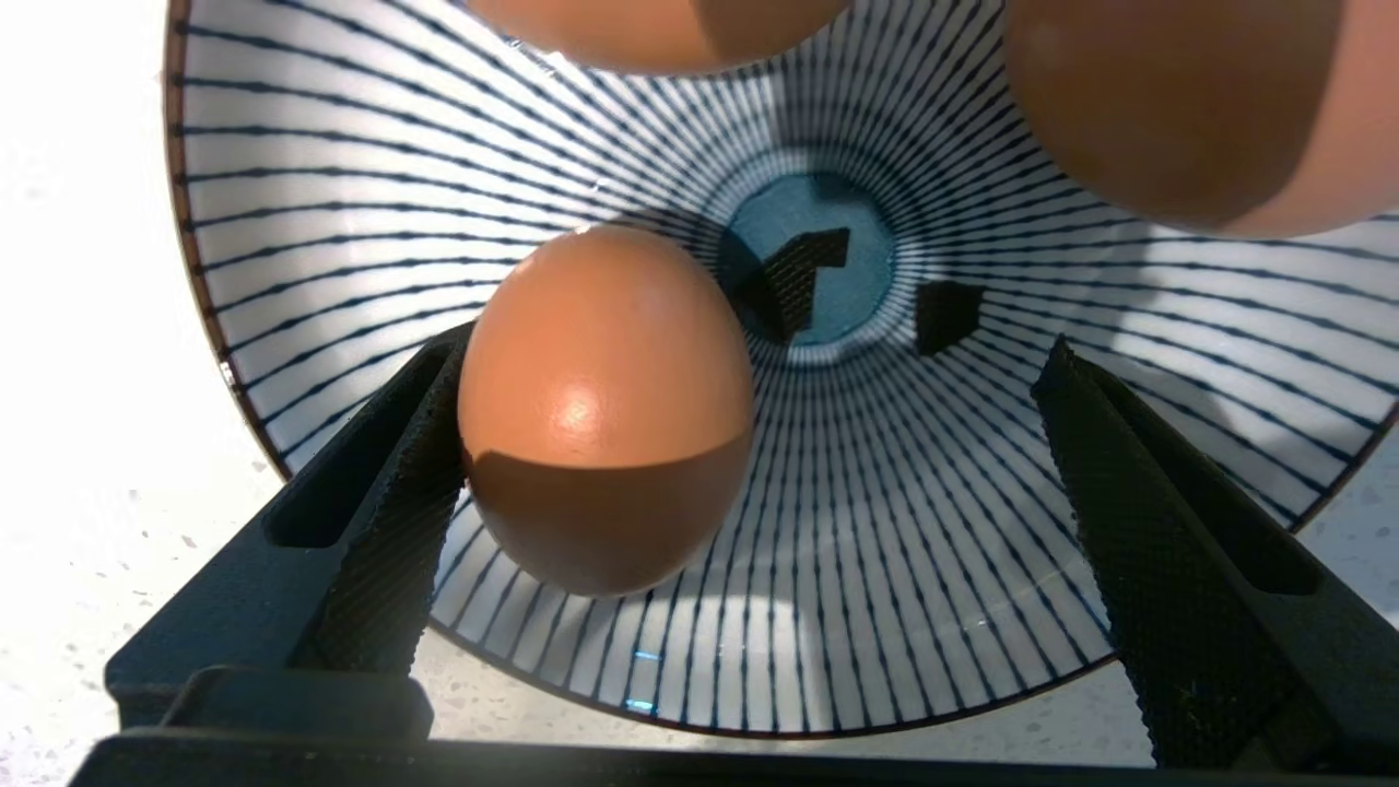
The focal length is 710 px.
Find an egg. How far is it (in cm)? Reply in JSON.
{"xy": [603, 406], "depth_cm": 8.6}
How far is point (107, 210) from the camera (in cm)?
12.4
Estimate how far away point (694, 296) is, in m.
0.10
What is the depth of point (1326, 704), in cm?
6.4
